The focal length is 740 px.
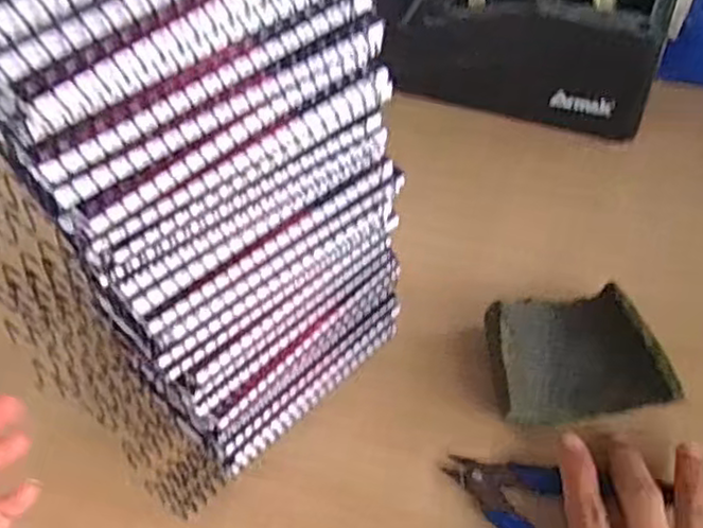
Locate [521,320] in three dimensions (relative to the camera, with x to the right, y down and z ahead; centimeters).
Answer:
(9.4, 3.2, 40.9)

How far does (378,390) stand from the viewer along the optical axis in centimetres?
43.1

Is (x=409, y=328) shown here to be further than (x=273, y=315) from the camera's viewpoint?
Yes

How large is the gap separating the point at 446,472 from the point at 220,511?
0.121 meters

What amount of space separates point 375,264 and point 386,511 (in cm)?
12.7

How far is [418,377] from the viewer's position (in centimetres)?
43.6

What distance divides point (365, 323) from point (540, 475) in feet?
0.403

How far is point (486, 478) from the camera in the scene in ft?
1.253

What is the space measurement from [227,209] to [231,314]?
0.058 m

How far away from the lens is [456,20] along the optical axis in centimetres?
51.1

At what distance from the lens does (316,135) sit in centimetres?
28.7

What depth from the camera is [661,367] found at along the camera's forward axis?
38.5 cm

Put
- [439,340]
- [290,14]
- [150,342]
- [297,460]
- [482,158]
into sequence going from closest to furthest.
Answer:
1. [290,14]
2. [150,342]
3. [297,460]
4. [439,340]
5. [482,158]

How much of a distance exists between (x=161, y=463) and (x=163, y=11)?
213 millimetres

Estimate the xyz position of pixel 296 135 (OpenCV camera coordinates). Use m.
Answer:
(-0.021, -0.048, 0.277)

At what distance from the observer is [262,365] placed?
0.364m

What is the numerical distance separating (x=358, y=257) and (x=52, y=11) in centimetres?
20.1

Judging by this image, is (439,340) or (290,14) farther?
(439,340)

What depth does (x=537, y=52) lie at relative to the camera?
0.503 metres

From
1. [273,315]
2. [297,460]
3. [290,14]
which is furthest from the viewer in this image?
[297,460]

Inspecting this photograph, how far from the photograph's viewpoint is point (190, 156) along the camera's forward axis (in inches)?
9.86

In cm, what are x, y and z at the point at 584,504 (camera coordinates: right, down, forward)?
(11.1, 11.4, 34.8)
